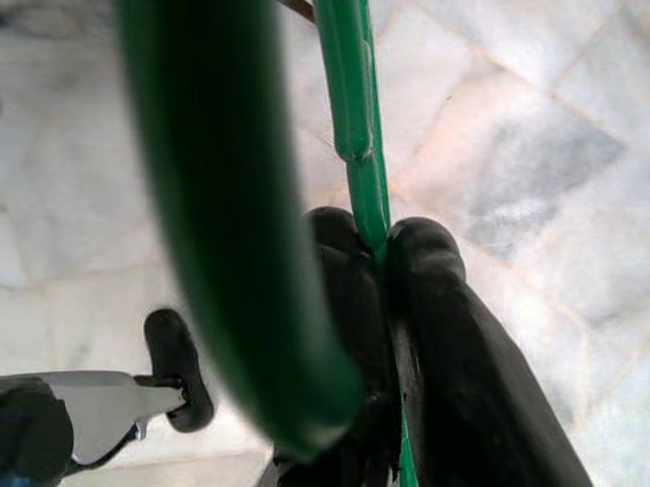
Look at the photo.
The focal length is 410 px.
What's the z-distance of the point at (516, 161) from the camera (meters)? Format: JSON
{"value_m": 0.620}

Depth reading at the point at (548, 261) (meters)? Format: JSON
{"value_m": 0.605}

In this image, is the point at (220, 279) over 0.19 m away from the camera? Format: JSON
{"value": false}

